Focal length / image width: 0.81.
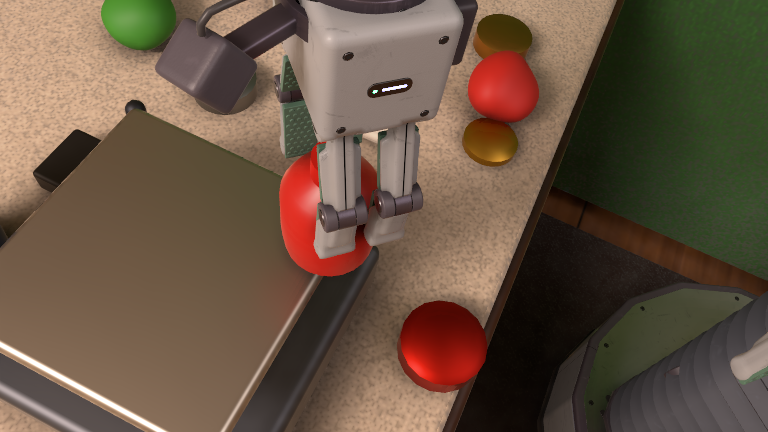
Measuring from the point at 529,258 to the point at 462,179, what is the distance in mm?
860

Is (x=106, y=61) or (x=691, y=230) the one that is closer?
(x=106, y=61)

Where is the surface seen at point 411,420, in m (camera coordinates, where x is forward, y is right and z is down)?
(0.519, 0.023, 0.170)

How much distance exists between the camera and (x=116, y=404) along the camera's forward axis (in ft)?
1.229

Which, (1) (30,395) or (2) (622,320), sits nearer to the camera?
(1) (30,395)

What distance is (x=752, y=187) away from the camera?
4.152ft

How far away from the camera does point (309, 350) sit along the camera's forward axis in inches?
18.79

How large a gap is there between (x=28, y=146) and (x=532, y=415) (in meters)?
1.040

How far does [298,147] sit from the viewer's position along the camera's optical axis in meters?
0.381

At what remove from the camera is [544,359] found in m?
1.336

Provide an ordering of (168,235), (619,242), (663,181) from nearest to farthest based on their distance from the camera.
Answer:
1. (168,235)
2. (663,181)
3. (619,242)

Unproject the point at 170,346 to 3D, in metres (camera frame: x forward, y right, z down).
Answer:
(0.396, -0.135, 0.083)

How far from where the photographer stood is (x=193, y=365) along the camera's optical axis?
1.285ft

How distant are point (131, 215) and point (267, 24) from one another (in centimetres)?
25.5

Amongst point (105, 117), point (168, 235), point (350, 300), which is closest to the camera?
point (168, 235)

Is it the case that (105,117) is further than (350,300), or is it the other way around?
(105,117)

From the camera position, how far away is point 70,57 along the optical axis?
674 millimetres

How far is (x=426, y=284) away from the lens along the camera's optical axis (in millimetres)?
585

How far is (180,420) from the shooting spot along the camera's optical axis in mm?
374

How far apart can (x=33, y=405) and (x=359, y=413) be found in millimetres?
240

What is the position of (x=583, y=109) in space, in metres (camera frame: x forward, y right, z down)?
(1.299, 0.415, -0.222)

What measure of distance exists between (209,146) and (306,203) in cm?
15.8

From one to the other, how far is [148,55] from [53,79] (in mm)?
99
